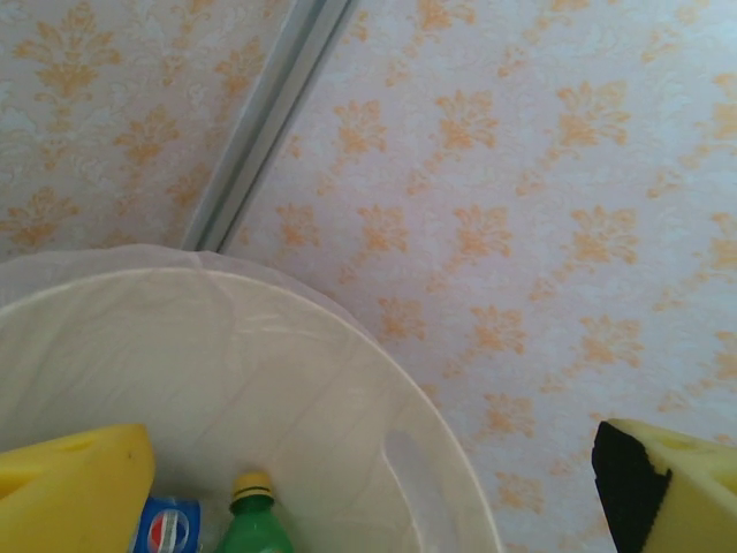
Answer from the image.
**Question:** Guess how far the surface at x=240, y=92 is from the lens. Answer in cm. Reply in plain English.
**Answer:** Depth: 38.6 cm.

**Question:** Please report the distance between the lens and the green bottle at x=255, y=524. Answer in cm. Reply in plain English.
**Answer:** Its depth is about 31.0 cm.

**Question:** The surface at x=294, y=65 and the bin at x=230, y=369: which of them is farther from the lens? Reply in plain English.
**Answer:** That's the surface at x=294, y=65.

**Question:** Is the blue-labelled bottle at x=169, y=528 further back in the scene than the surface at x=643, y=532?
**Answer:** yes

